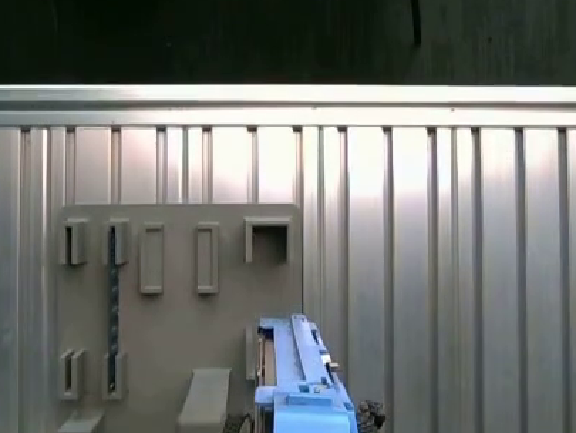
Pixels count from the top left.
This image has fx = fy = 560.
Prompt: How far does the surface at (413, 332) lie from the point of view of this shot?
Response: around 49.7 cm

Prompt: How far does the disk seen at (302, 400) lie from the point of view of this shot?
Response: around 14.3 cm

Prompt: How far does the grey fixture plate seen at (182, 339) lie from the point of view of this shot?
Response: around 47.2 cm

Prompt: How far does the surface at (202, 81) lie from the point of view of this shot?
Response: around 124.0 cm

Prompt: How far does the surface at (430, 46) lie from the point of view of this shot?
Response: around 125.7 cm

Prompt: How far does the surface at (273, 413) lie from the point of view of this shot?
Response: around 14.1 cm

